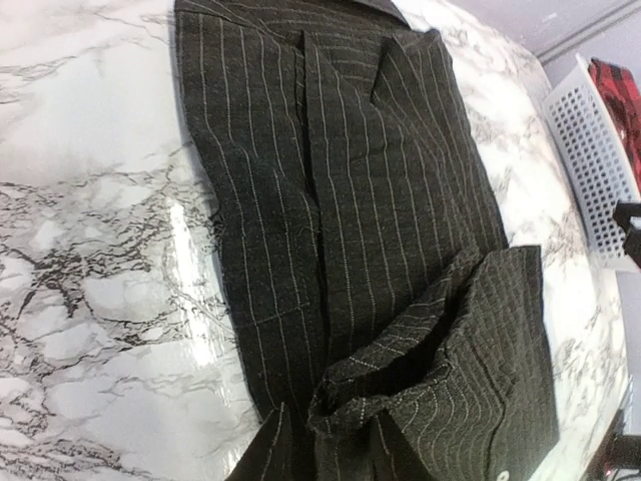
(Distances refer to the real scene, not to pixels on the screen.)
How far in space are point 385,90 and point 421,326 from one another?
165 millimetres

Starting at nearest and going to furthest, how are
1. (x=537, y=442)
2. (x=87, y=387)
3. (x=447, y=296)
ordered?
1. (x=87, y=387)
2. (x=447, y=296)
3. (x=537, y=442)

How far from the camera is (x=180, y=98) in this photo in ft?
0.535

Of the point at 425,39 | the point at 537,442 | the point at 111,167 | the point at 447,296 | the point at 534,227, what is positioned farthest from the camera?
the point at 534,227

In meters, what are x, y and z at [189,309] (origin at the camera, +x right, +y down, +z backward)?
(-0.063, 0.028, -0.144)

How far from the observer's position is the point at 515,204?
305 millimetres

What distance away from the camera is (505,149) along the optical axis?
0.323 m

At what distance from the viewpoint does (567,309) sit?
0.328 meters

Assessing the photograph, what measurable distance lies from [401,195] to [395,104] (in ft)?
0.262

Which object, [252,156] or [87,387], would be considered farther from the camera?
[252,156]

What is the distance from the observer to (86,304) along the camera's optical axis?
121 mm

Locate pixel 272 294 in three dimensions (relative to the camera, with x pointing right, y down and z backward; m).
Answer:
(-0.025, 0.022, -0.157)

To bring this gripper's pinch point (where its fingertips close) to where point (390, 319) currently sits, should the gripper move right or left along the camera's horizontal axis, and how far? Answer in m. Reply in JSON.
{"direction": "right", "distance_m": 0.032}

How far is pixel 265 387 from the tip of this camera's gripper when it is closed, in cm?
6.5

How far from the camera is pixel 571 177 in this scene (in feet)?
1.349

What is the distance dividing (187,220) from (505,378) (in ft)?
0.701

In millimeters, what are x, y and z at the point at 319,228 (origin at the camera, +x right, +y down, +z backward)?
(-3, -9, -169)

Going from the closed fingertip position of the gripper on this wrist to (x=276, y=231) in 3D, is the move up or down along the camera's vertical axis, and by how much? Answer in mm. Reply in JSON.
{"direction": "up", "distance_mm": 60}

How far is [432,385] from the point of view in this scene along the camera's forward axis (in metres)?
0.158

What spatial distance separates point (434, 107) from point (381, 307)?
16.3cm

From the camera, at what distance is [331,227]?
0.170 metres

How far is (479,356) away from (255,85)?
0.665 feet

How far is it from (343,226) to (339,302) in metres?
0.038

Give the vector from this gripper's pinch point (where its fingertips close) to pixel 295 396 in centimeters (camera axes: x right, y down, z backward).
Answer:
(-1.6, 1.9, -5.9)

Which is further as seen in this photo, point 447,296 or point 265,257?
point 447,296

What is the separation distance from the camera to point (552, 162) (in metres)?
0.397

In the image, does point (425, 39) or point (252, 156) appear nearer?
point (252, 156)
